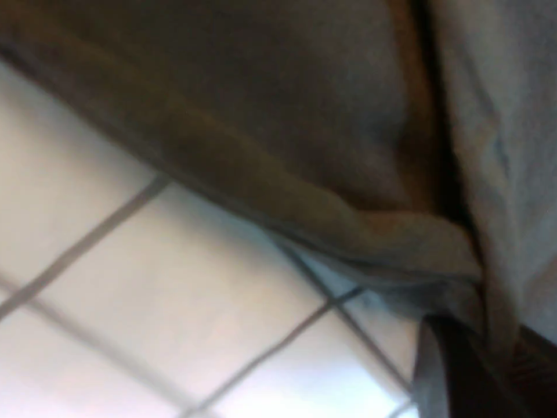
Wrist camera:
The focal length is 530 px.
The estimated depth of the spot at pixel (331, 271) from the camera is 4.7 inches.
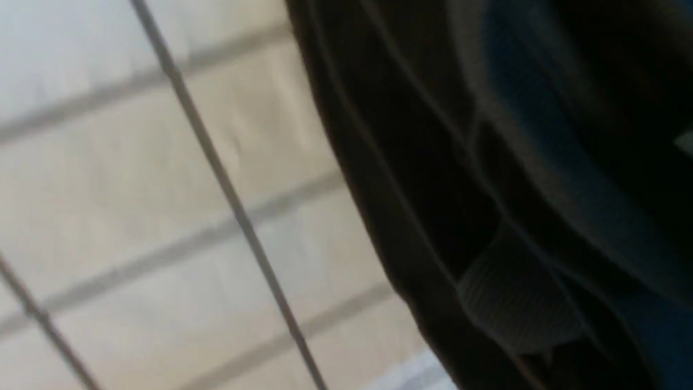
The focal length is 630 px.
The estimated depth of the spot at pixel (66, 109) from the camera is 4.7 inches.
